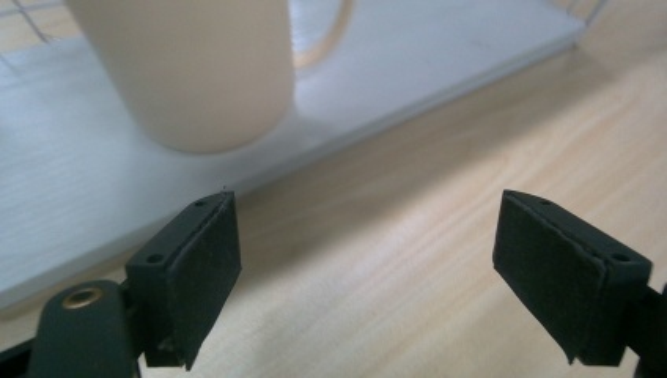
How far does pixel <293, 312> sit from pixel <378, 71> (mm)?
That's roughly 148 mm.
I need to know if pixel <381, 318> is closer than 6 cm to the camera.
no
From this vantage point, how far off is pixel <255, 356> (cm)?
Close to 13.6 cm.
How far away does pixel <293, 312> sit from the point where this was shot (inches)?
Close to 5.7 in.
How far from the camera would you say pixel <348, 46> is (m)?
The camera is 0.222 m from pixel <348, 46>.
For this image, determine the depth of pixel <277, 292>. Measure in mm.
150 mm from the camera.
